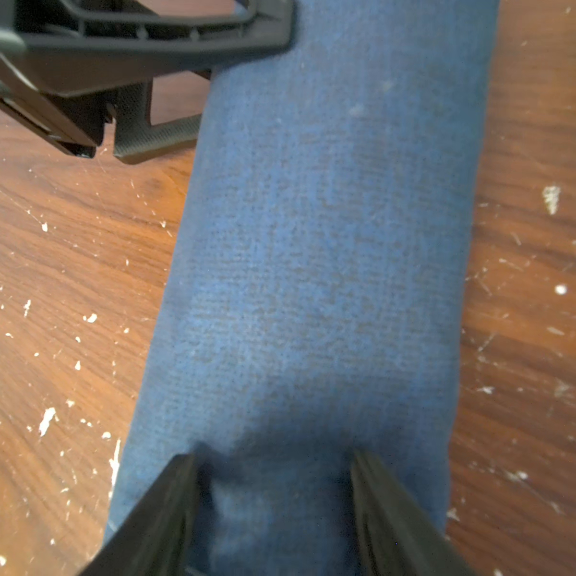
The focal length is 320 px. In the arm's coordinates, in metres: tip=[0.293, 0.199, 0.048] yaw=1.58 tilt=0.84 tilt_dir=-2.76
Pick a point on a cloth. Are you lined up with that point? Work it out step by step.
Cloth: at (323, 249)
Going straight down, the gripper lands at: (251, 472)
Offset right in the picture: about 0.027 m
Offset up in the picture: about 0.058 m
Picture right, in the arm's axes = (cos(yaw), sin(yaw)) = (cos(1.58), sin(1.58)) = (-0.009, 1.000)
Picture up, in the arm's axes = (-sin(yaw), cos(yaw)) = (-1.000, -0.009)
Move = offset right * picture right + offset up * picture up = 0.027 * (-0.009, 1.000) + 0.058 * (-1.000, -0.009) = (-0.058, 0.026) m
Goal = tip + move = (0.293, 0.199) + (-0.058, 0.026) = (0.235, 0.225) m
Distance to move = sqrt((-0.058)^2 + 0.026^2) = 0.064 m
Lined up (within 0.02 m)? 0.064 >= 0.02, so no
